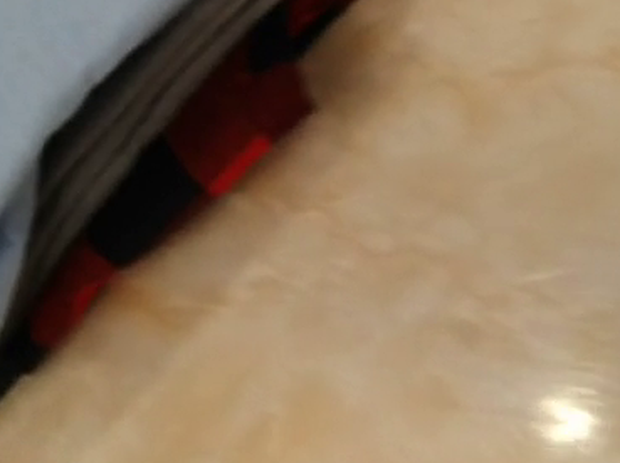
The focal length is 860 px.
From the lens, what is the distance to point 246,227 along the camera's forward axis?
0.27 m

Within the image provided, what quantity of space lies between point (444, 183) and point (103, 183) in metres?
0.10

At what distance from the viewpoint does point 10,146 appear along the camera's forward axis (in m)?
0.20

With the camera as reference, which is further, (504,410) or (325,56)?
(325,56)

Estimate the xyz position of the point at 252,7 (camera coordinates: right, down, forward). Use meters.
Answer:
(-0.016, -0.064, 0.241)

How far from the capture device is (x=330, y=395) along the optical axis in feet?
0.79

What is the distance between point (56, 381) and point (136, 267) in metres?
0.05

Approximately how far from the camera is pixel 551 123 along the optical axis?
9.49 inches

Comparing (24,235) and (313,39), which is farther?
(313,39)

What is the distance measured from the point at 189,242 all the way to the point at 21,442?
0.295 ft

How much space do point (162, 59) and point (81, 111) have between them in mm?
26

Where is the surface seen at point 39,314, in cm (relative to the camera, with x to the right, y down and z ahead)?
(-8.8, 2.7, 27.1)

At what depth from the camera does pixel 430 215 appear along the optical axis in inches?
9.72

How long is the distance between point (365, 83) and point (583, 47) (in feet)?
0.23

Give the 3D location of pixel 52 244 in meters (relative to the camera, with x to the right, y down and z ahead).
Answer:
(-0.076, 0.004, 0.250)

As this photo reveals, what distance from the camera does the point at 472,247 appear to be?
0.24 metres

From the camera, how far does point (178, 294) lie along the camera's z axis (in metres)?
0.27

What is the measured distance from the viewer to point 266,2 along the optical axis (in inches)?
9.58

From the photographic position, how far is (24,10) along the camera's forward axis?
0.22 m

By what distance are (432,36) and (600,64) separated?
0.06 meters
